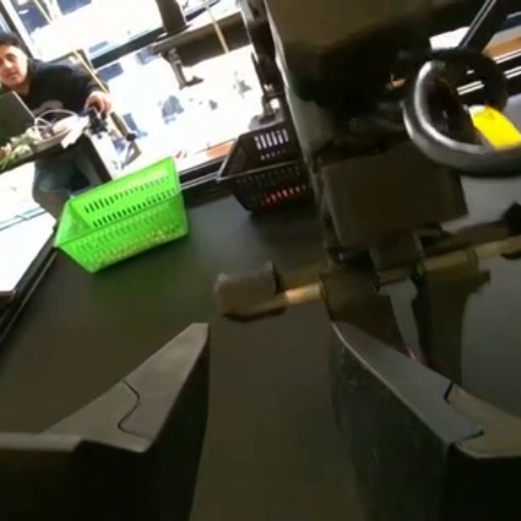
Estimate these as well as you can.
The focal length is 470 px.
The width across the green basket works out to 14.8 cm.
